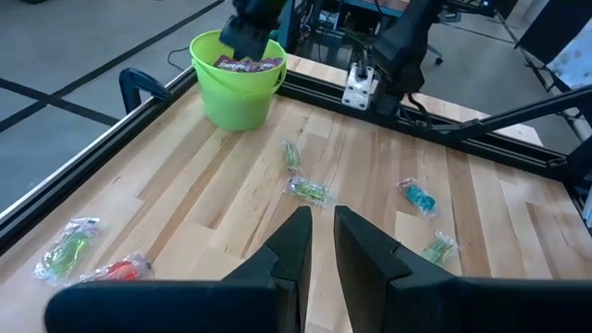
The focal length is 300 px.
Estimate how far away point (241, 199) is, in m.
0.408
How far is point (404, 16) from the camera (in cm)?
47.5
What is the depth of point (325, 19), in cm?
258.5
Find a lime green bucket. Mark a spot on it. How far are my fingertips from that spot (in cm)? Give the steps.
Where the fingertips would meet: at (325, 221), depth ≈ 11.0 cm
Lime green bucket: at (237, 92), depth ≈ 43.8 cm
Ahead = object depth - fingertip depth = 43.8 - 11.0 = 32.8 cm
Right of the fingertips ≈ -9.9 cm
Down from the fingertips ≈ -13.0 cm
Distance = √(ahead² + right² + down²) = √(32.8² + (-9.9)² + (-13.0)²) = 36.6 cm
